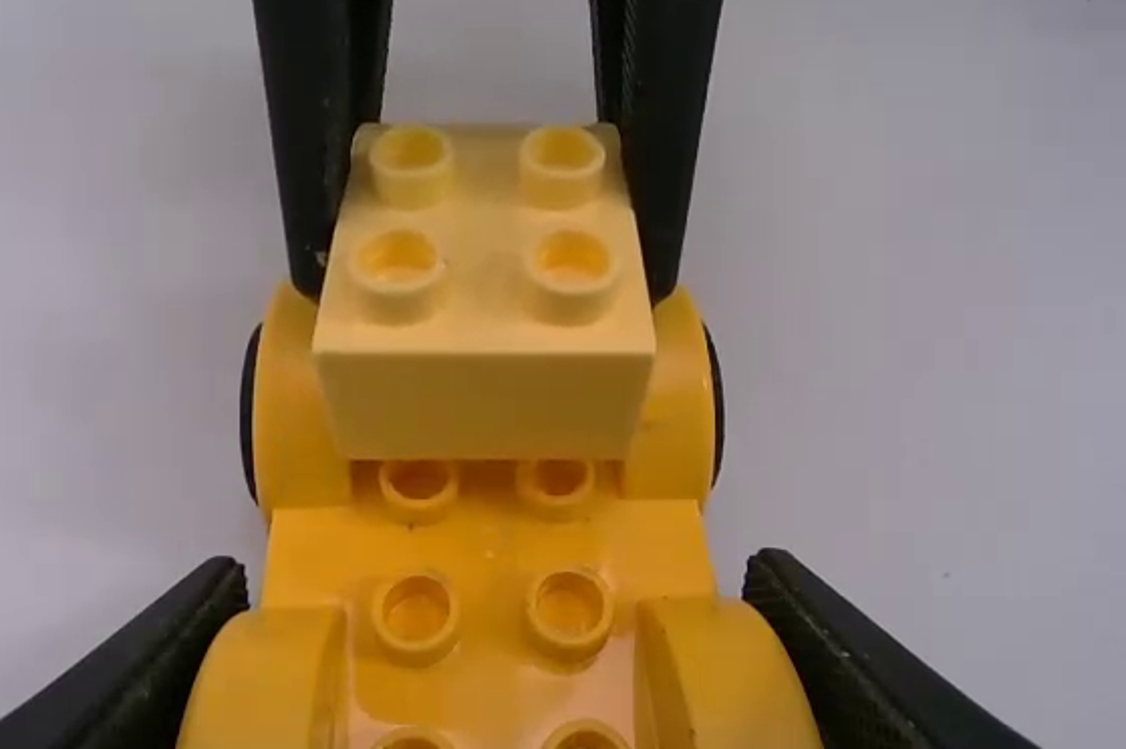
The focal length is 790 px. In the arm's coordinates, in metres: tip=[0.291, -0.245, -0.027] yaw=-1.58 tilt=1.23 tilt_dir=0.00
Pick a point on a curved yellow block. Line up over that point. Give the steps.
Curved yellow block: at (726, 713)
Going straight down, the gripper lands at: (502, 598)
Gap right in the image ≈ 0.020 m
Gap up in the image ≈ -0.019 m
Image right, in the arm's axes = (cos(yaw), sin(yaw)) = (cos(-1.58), sin(-1.58)) = (-0.009, -1.000)
Image up, in the arm's axes = (-sin(yaw), cos(yaw)) = (1.000, -0.009)
Move = gap right * image right + gap up * image up = 0.020 * (-0.009, -1.000) + (-0.019) * (1.000, -0.009) = (-0.019, -0.020) m
Target = tip + move = (0.291, -0.245) + (-0.019, -0.020) = (0.272, -0.265) m
Length of the move = sqrt((-0.019)^2 + (-0.020)^2) = 0.028 m
Already lined up (within 0.02 m)? 0.028 >= 0.02, so no
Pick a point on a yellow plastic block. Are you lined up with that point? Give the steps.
Yellow plastic block: at (484, 325)
Going straight down, the gripper lands at: (502, 598)
Gap right in the image ≈ 0.000 m
Gap up in the image ≈ 0.012 m
Image right, in the arm's axes = (cos(yaw), sin(yaw)) = (cos(-1.58), sin(-1.58)) = (-0.009, -1.000)
Image up, in the arm's axes = (-sin(yaw), cos(yaw)) = (1.000, -0.009)
Move = gap right * image right + gap up * image up = 0.000 * (-0.009, -1.000) + 0.012 * (1.000, -0.009) = (0.012, 0.000) m
Target = tip + move = (0.291, -0.245) + (0.012, 0.000) = (0.303, -0.245) m
Length of the move = sqrt(0.012^2 + 0.000^2) = 0.012 m
Lined up (within 0.02 m)? 0.012 < 0.02, so yes
